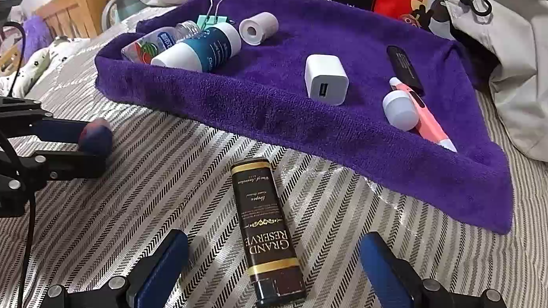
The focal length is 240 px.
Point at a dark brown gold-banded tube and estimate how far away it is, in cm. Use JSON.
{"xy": [267, 235], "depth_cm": 10.9}
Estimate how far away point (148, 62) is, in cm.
17.6
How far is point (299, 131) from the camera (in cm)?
13.3
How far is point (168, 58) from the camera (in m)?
0.153
